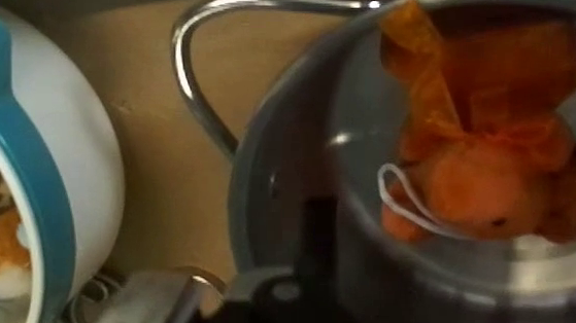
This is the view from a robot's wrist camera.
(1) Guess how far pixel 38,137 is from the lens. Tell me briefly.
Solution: The camera sees pixel 38,137 at a depth of 0.23 m.
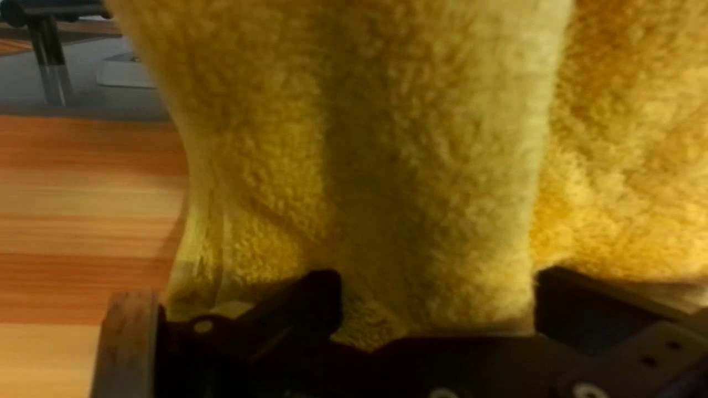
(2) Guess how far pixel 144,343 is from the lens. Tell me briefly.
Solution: The camera sees pixel 144,343 at a depth of 0.09 m.
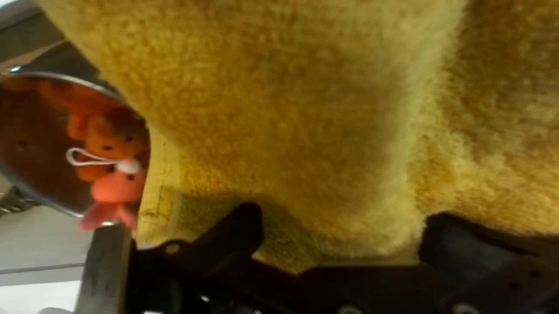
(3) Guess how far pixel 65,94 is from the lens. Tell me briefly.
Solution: The camera sees pixel 65,94 at a depth of 0.20 m.
